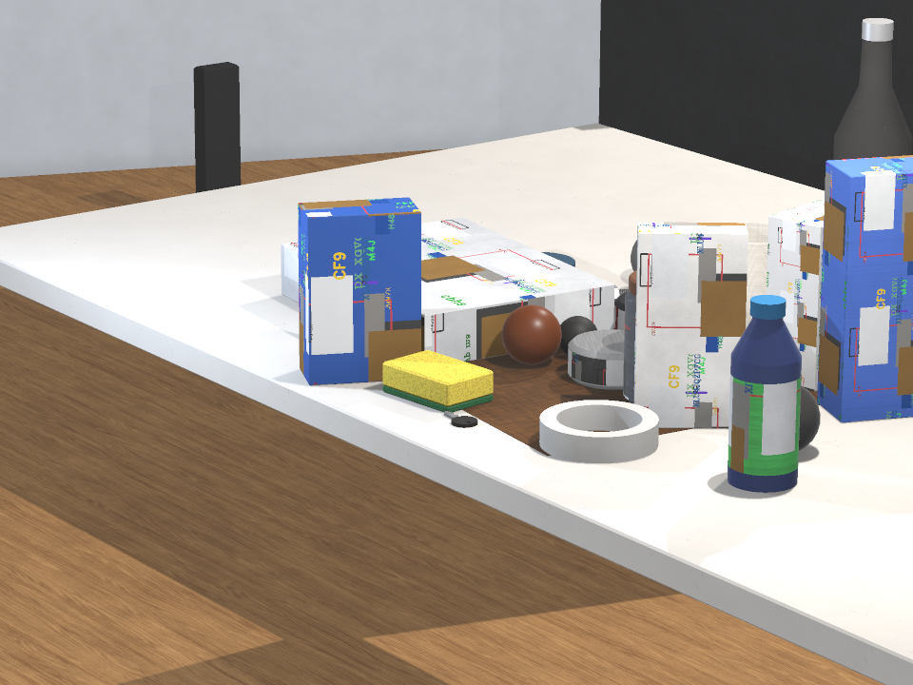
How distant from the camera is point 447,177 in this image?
12.878 ft

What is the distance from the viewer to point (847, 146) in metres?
3.307

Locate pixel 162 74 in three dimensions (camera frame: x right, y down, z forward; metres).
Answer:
(-0.556, -0.506, 6.457)

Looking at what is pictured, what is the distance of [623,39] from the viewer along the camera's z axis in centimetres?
468.4

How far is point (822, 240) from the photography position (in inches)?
122.86

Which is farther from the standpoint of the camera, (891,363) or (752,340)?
(891,363)

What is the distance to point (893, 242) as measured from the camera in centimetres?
303.6

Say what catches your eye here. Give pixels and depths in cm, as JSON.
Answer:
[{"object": "box", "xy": [689, 319], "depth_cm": 302.8}, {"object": "key", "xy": [461, 420], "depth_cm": 306.6}]

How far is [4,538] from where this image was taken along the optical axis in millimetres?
4564

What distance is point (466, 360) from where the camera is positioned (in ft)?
10.648

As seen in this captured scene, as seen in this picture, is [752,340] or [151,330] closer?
[752,340]

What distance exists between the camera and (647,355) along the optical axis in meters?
3.039

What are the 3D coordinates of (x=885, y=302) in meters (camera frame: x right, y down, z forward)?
(0.383, -0.036, 3.051)

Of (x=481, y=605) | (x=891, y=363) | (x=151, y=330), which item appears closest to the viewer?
(x=891, y=363)

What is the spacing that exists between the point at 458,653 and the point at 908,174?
1.340m

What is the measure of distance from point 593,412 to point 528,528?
1576 mm

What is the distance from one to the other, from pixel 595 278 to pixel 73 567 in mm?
1346
